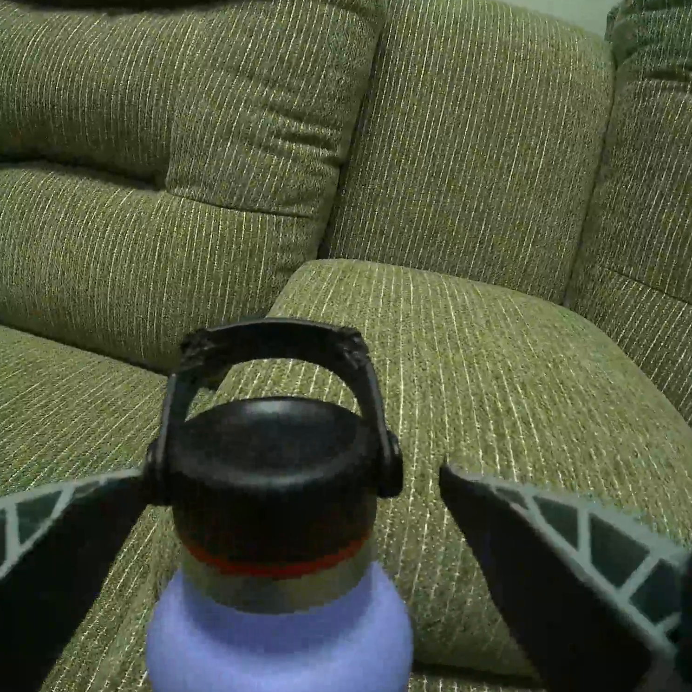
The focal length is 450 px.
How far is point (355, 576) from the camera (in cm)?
9.8
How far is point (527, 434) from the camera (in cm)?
22.0
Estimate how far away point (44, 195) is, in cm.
47.4
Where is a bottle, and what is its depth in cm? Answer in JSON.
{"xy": [278, 657], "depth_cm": 9.2}
